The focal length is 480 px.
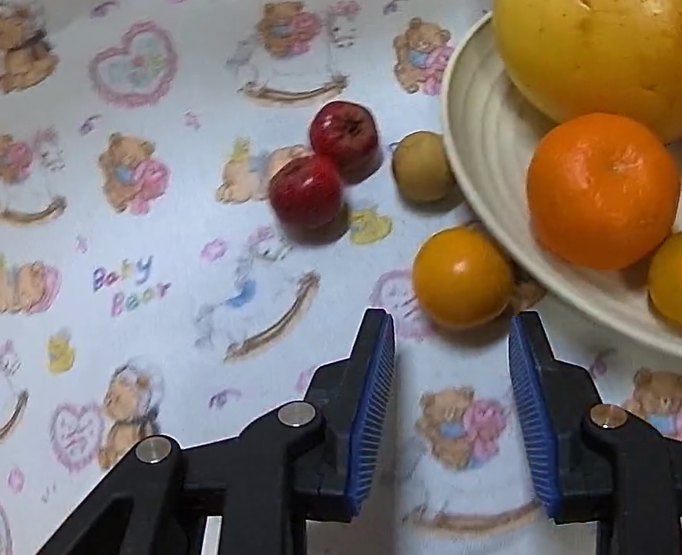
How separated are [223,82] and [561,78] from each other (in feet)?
0.41

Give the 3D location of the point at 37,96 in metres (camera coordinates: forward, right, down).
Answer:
(0.152, -0.123, -0.062)

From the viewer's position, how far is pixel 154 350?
0.16 metres

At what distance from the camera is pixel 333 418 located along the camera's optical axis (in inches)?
3.38

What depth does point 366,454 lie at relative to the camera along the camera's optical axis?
3.27 inches

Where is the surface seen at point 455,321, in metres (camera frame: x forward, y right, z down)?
(0.127, 0.030, 0.012)

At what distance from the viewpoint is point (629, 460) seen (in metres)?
0.06

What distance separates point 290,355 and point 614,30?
137mm

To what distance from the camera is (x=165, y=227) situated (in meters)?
0.18

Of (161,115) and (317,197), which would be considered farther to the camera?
(161,115)

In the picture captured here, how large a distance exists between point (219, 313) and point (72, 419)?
0.07m

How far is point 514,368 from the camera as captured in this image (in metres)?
0.11

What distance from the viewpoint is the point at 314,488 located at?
0.07 meters

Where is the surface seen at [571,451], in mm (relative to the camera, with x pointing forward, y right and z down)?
(71, 37, 31)

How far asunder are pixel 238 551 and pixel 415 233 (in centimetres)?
12.1

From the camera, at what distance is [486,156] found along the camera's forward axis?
15.0cm

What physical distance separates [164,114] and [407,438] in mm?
147

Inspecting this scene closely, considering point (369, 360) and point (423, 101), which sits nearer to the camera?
point (369, 360)

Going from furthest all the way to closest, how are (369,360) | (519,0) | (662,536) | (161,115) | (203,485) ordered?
(161,115), (519,0), (369,360), (203,485), (662,536)

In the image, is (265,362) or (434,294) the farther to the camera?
(265,362)

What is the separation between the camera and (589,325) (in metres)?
0.13

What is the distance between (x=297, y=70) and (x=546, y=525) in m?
0.18

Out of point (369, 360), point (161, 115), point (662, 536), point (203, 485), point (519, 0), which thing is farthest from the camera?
point (161, 115)
